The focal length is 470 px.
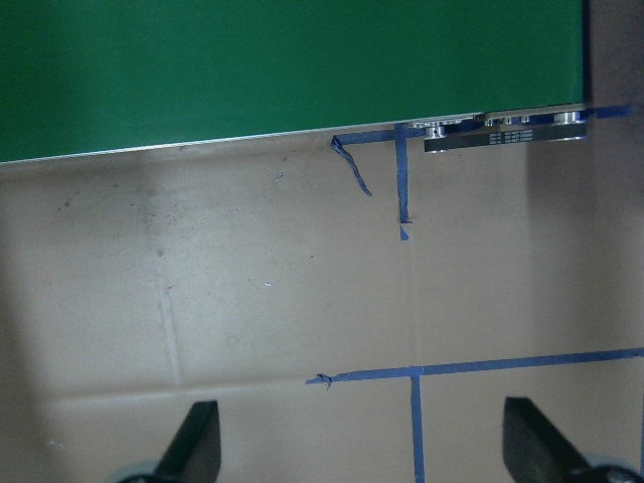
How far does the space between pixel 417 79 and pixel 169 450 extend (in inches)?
12.67

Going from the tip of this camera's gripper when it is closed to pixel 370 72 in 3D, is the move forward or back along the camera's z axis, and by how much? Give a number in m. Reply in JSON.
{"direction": "forward", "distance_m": 0.202}

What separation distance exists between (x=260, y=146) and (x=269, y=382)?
0.24m

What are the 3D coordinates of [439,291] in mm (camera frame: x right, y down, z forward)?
(115, 50, 468)

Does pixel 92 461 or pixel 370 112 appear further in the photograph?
pixel 92 461

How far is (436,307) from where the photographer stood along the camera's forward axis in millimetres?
471

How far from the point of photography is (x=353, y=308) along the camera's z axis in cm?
47.3

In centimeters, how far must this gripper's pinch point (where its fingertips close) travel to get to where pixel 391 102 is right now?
26.7

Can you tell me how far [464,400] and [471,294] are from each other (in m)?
0.12

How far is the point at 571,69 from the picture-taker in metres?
0.36

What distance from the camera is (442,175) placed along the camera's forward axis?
1.468 ft

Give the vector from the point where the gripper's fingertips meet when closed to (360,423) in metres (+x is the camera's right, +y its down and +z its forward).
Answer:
(0.027, 0.135, 0.335)

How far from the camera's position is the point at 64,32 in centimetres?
36.5

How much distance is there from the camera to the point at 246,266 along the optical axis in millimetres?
469

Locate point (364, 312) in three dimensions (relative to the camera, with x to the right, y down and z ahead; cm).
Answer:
(4.1, 7.2, 47.4)

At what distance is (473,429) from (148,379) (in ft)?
1.14

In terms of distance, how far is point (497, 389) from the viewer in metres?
0.48

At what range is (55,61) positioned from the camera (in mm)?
369

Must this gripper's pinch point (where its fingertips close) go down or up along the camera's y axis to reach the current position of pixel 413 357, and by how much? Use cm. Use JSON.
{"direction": "down", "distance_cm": 6.2}

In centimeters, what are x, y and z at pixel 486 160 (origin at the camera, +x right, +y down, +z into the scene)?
(15.4, -7.7, 44.4)

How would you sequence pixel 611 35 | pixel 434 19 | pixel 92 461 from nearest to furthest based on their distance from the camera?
pixel 434 19 → pixel 611 35 → pixel 92 461

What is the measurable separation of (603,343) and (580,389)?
0.05 metres

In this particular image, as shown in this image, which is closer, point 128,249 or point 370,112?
point 370,112

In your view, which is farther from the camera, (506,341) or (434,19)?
(506,341)

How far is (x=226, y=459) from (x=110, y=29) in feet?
1.41

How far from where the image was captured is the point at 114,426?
504mm

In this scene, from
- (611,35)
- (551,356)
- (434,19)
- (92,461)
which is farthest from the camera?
(92,461)
